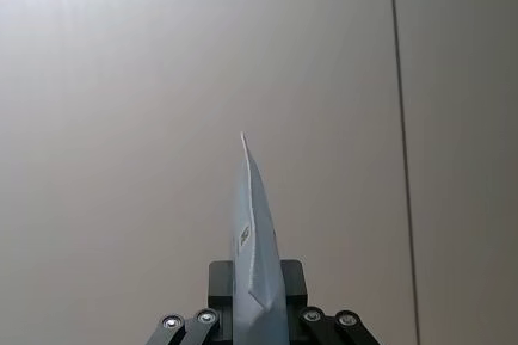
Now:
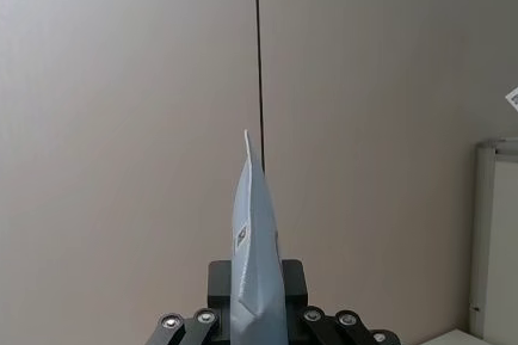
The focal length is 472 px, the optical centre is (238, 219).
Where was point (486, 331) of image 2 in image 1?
out of view
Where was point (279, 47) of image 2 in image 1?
[421, 96]
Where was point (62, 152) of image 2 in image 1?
[230, 212]
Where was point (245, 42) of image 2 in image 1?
[387, 96]
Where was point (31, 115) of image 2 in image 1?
[204, 183]
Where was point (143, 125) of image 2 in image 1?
[298, 183]
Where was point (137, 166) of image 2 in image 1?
[293, 220]
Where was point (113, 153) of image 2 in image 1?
[272, 209]
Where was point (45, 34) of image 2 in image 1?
[215, 113]
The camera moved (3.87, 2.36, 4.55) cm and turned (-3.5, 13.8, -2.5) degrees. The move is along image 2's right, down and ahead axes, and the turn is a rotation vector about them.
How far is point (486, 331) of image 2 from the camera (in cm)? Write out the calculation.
Match in image 1: out of view, so can't triangulate
Depth ≈ 84.6 cm
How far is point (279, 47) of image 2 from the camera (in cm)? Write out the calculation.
Match in image 1: (421, 96)
Lens distortion: small
Without the rotation = (421, 96) rotated by (3.5, -13.8, 2.5) degrees = (307, 79)
Parallax in y = 79 − 47 = 32 px
Pixels from centre = 79 − 219 = -140 px
Depth = (focal length × move down − pixels from centre × move ahead) ÷ parallax = (472 × 2.36 − (-140) × 4.55) ÷ 32 = (1113.92 − (-637)) ÷ 32 = 1750.92 ÷ 32 = 54.7 cm
